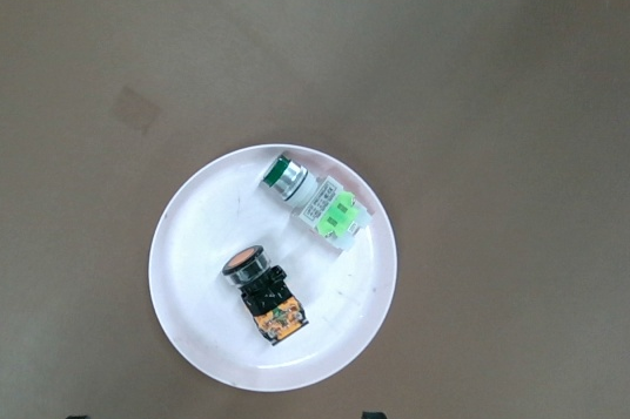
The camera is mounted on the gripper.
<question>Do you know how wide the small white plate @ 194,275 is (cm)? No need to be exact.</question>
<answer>roughly 19 centimetres</answer>
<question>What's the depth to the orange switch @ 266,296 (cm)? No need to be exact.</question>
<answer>roughly 32 centimetres</answer>
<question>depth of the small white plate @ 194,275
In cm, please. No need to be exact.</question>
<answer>roughly 34 centimetres</answer>
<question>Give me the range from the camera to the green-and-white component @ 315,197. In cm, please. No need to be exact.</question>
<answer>roughly 32 centimetres</answer>
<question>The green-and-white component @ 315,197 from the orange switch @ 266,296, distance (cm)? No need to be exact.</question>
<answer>roughly 8 centimetres</answer>
